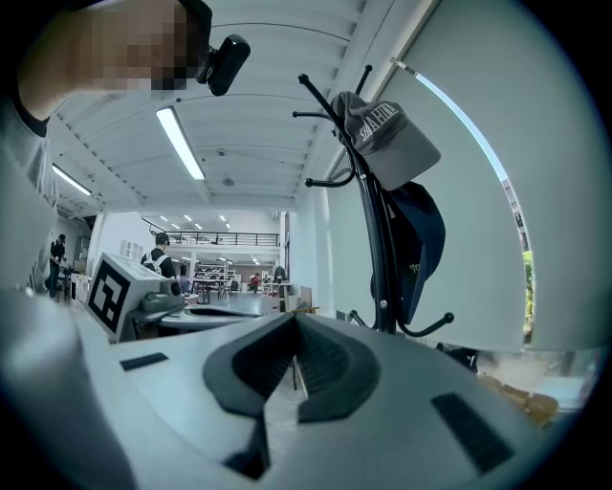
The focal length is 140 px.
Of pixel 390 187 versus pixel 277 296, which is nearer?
pixel 390 187

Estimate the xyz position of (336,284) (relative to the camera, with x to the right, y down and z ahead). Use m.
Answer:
(0.418, 0.487, 1.682)

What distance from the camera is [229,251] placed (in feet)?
9.812

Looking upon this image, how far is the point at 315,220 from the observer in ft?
6.355

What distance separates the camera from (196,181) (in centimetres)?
202.1

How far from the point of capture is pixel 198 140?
4.630 ft

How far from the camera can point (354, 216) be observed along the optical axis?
4.529ft

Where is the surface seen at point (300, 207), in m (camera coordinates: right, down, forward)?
(-0.013, -0.712, 2.716)

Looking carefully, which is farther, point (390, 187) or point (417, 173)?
point (390, 187)

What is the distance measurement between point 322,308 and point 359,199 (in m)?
1.318

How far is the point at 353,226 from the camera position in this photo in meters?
1.394

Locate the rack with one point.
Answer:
(378, 250)

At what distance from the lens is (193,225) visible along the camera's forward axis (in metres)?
2.995

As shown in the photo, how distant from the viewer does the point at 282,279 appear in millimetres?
2942

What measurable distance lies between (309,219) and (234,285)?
214.6cm

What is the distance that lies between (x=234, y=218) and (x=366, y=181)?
3.373 meters

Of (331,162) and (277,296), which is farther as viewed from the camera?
(277,296)

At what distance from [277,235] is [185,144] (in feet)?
7.711
